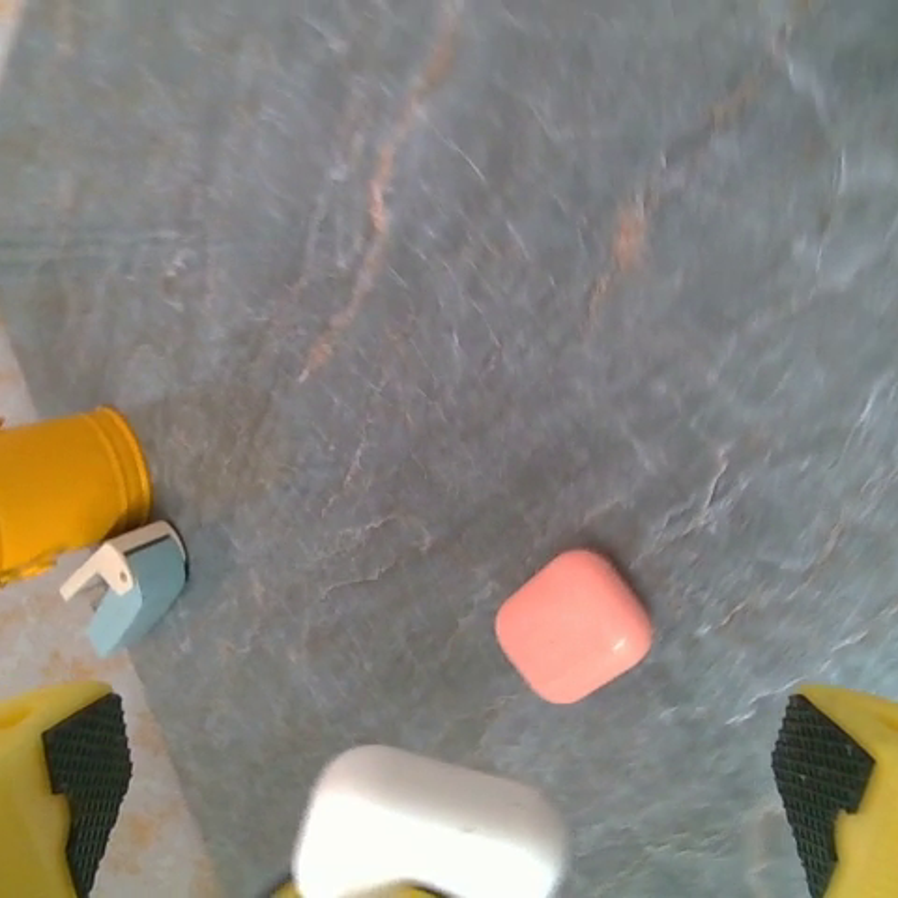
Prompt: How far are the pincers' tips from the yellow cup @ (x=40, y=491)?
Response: 433 mm

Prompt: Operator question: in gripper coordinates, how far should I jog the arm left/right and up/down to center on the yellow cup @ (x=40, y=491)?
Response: 252 mm left; 149 mm down

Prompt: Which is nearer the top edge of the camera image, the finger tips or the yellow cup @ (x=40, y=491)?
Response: the yellow cup @ (x=40, y=491)

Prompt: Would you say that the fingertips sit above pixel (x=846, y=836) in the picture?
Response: yes

